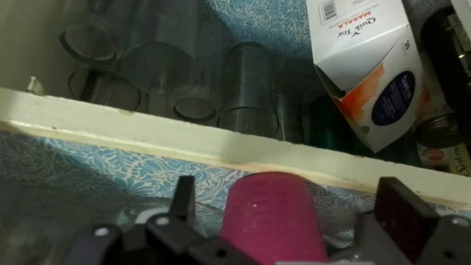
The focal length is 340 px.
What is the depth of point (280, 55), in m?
0.533
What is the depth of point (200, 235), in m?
0.101
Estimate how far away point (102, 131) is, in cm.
19.0
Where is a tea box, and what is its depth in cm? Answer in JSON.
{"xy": [360, 35], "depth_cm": 35.1}
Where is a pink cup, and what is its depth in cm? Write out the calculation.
Pixel: (272, 215)
Edge pixels: (222, 222), (319, 215)
Apparent size = sqrt((319 - 222)**2 + (222 - 215)**2) = 97 px
Physical size ~ 6.1 cm
Distance from the camera = focal length * physical size / apparent size = 340 * 6.1 / 97 = 21.4 cm
